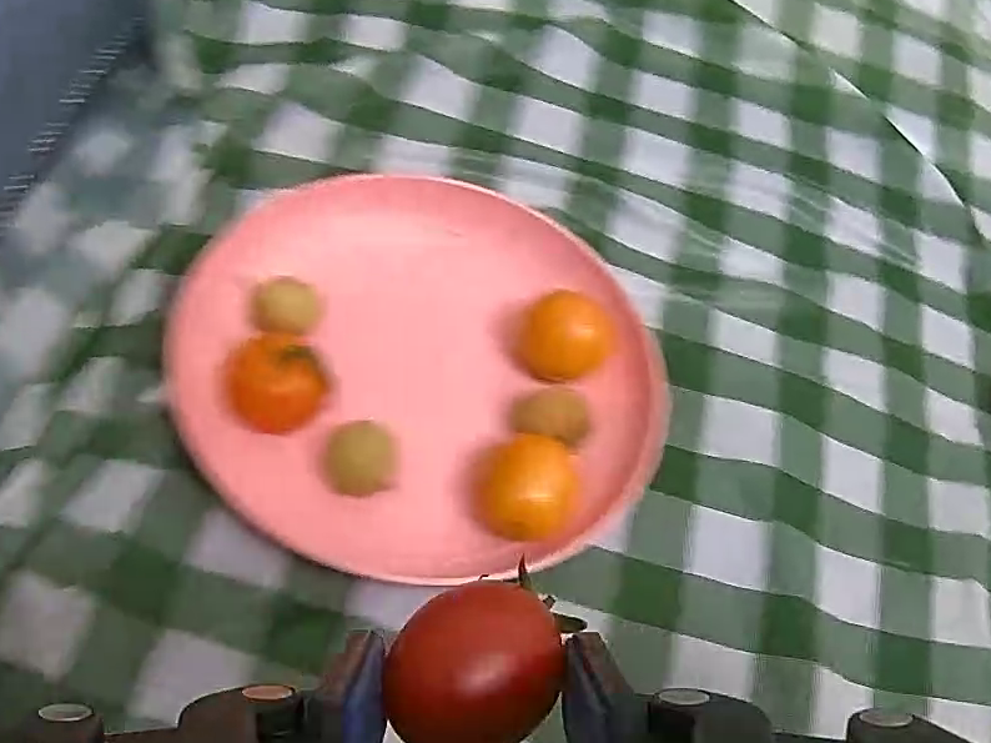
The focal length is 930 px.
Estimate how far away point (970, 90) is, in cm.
54.7
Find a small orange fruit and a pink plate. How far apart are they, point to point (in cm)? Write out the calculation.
Small orange fruit: pixel (568, 335), depth: about 37.8 cm
Pink plate: pixel (423, 272), depth: about 40.8 cm
Difference in the image plane: about 6.8 cm
Depth difference = 40.8 - 37.8 = 3.0 cm
Total distance = sqrt(difference in the image plane^2 + depth difference^2) = sqrt(6.8^2 + 3.0^2) = 7.4 cm
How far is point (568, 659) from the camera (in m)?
0.131
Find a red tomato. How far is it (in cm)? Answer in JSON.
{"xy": [478, 667], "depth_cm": 13.0}
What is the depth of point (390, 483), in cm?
34.4
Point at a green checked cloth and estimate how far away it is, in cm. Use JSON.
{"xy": [950, 3], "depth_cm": 54.4}
